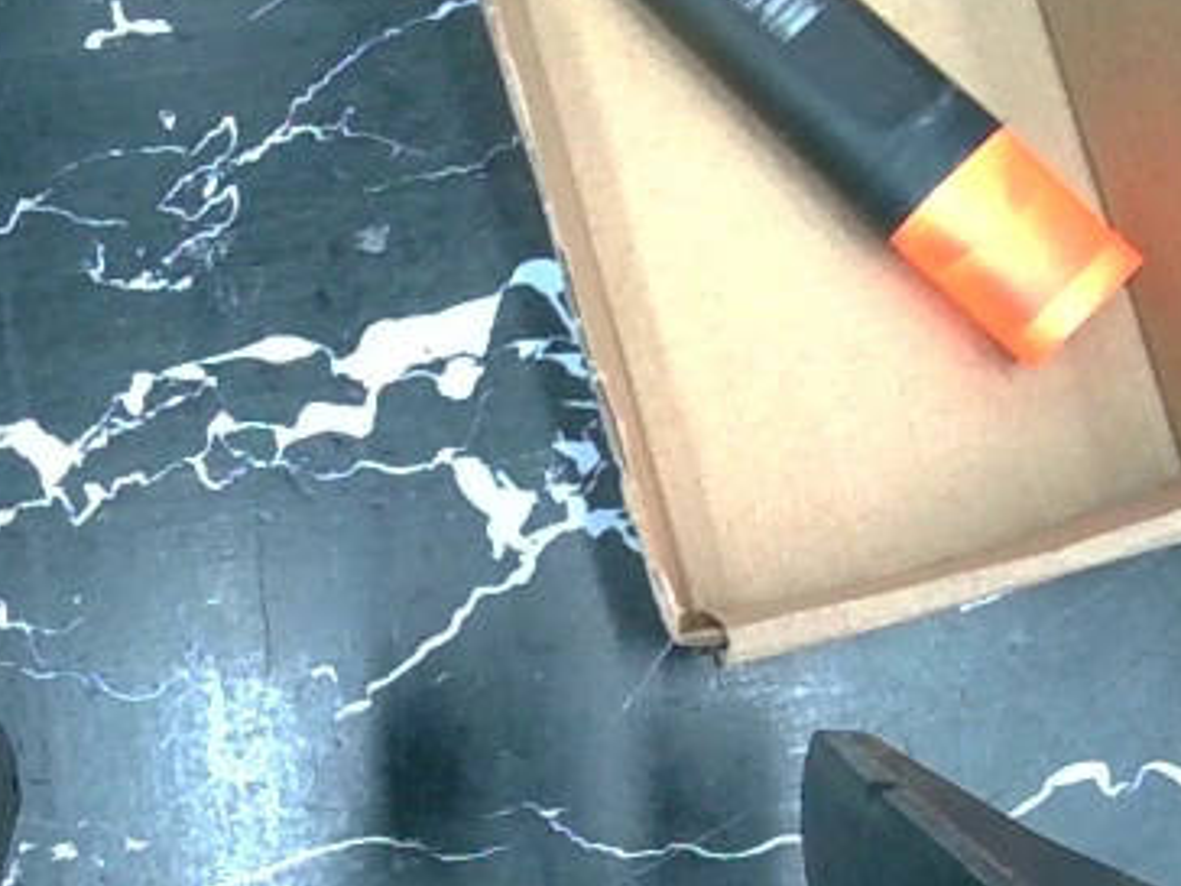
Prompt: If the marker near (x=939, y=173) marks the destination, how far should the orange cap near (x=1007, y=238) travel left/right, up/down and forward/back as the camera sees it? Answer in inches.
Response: left by 0.4 inches, up by 0.4 inches and forward by 0.0 inches

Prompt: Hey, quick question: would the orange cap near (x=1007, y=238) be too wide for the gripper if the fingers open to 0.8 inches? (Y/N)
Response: Y

